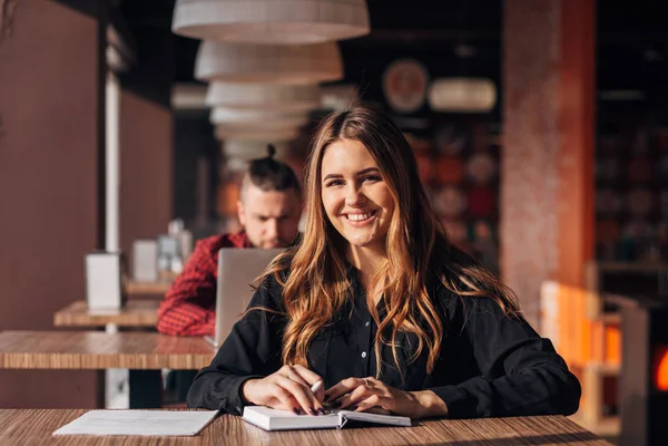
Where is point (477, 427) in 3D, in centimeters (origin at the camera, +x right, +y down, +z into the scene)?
(30, 43, 232)

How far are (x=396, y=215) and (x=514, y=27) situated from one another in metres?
6.63

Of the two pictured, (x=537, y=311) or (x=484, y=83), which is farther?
(x=484, y=83)

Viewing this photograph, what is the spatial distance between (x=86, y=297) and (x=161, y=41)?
6479mm

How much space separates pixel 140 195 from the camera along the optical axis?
10969 mm

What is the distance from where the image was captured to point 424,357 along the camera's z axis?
2.64 meters

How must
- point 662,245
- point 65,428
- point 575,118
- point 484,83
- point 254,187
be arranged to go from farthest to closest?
point 662,245, point 484,83, point 575,118, point 254,187, point 65,428

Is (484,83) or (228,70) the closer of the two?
(228,70)

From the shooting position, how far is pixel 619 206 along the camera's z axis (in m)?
16.6

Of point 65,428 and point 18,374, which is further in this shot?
point 18,374

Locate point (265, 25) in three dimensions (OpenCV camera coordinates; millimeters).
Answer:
(-244, -703, 3922)

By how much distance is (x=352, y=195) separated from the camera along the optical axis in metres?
2.61

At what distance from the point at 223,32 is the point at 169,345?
1.15m

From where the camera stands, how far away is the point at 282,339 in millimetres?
2680

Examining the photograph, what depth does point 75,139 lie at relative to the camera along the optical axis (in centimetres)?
555

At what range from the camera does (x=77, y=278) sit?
217 inches

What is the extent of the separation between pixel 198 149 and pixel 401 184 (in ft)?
68.8

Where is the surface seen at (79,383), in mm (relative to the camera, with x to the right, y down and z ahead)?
(-1250, 785, 5418)

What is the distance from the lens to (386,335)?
2645 millimetres

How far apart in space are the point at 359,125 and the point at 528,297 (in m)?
6.56

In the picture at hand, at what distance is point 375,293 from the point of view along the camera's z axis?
2717 mm

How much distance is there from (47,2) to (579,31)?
4400mm

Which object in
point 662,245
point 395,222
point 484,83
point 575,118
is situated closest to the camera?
point 395,222
